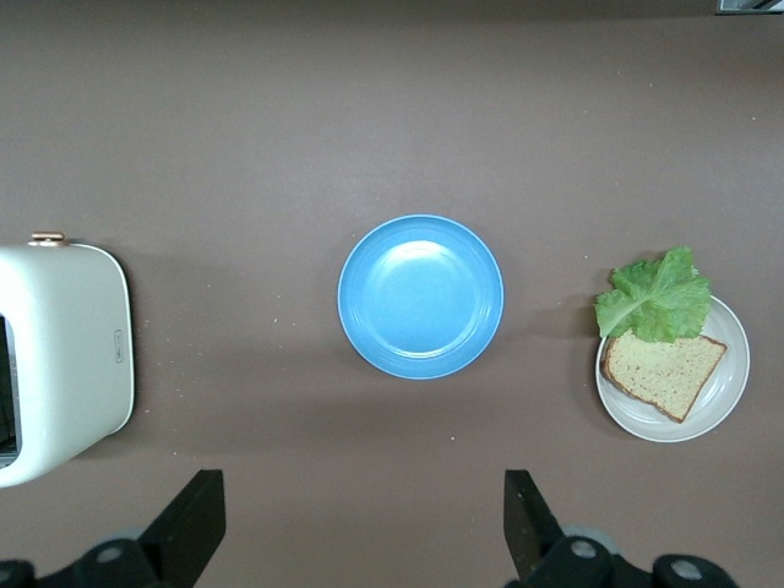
Suppose the toaster was the goal and the gripper had been traveling to the right as the camera sees it. Has it stopped short or overshot? Answer in JSON.
Answer:
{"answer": "overshot"}
Does a rightward nudge carry the toaster away from the centre or toward the centre of the image? Answer in JSON.
Answer:
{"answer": "toward the centre"}
